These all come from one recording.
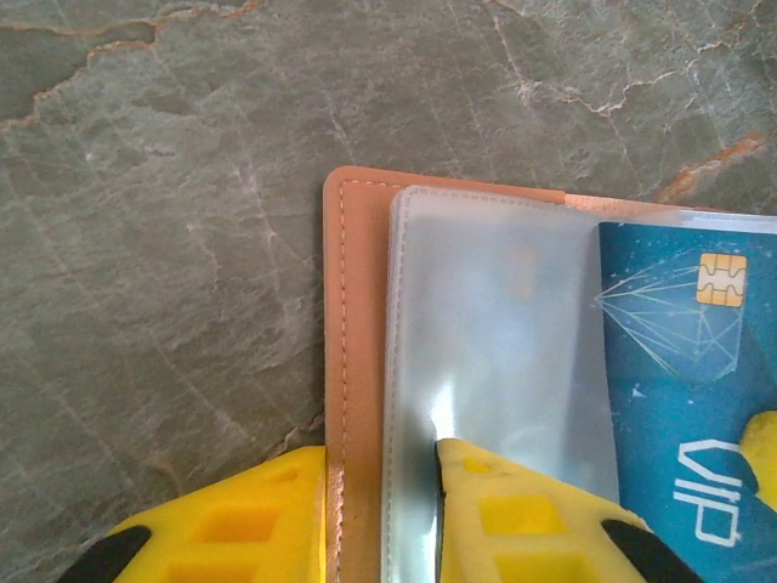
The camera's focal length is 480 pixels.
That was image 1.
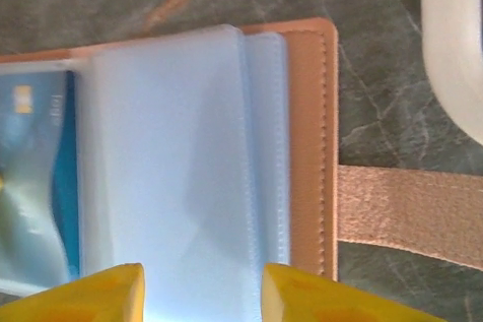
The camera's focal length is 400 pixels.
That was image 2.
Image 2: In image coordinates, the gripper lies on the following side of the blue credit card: right.
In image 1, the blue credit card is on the right.
